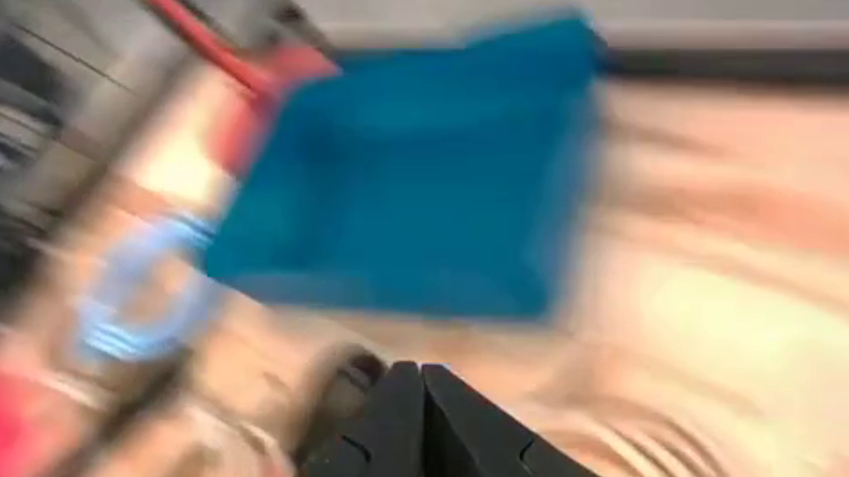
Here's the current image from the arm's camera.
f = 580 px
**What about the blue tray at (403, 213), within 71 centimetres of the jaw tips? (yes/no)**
yes

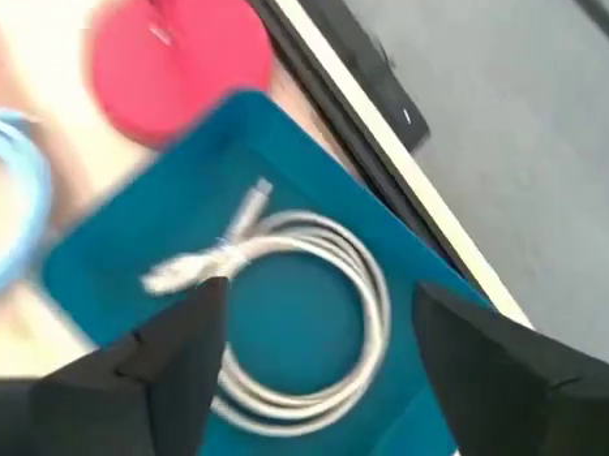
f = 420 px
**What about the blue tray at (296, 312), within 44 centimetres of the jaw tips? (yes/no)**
yes

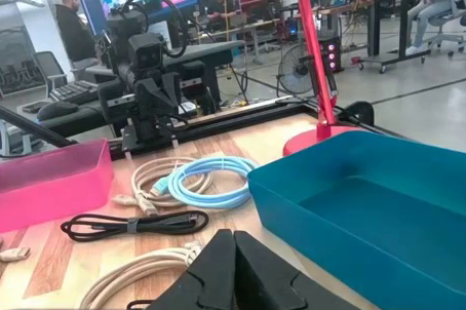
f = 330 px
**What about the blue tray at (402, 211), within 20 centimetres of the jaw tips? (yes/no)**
no

